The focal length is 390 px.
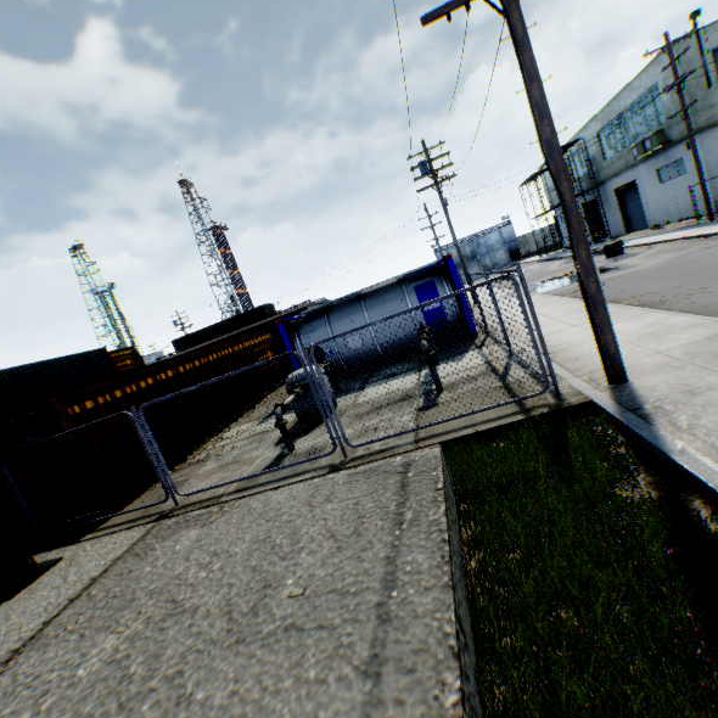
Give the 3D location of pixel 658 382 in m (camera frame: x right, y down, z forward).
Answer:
(4.28, 0.34, 5.58)

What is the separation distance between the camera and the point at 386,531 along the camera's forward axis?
143 inches

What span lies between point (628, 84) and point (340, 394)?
30.6 metres

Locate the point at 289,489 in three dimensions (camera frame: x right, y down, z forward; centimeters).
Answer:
(-97, 180, 537)

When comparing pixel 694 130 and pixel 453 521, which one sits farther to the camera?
pixel 694 130

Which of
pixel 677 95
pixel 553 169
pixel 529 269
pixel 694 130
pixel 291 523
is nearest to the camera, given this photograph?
pixel 291 523

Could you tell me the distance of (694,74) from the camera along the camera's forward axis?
856 inches

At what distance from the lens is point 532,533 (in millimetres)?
3692

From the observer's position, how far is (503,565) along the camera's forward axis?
3.38 metres

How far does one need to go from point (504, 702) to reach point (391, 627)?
749mm

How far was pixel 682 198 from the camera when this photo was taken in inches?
997

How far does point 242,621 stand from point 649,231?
34924 millimetres

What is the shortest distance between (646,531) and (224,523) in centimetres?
456

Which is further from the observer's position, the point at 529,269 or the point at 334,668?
the point at 529,269

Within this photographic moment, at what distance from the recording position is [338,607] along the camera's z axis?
2918 mm

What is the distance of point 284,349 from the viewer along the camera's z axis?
1008 inches

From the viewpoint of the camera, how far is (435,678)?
215 cm

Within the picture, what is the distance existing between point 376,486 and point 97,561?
4099 mm

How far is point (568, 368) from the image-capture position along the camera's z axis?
744 cm

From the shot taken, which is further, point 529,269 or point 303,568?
point 529,269

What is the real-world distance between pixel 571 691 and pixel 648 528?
1.55 m

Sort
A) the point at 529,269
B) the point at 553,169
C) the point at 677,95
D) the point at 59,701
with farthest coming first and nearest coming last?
the point at 529,269 > the point at 677,95 > the point at 553,169 > the point at 59,701

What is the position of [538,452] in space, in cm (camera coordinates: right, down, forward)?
(229, 119, 501)
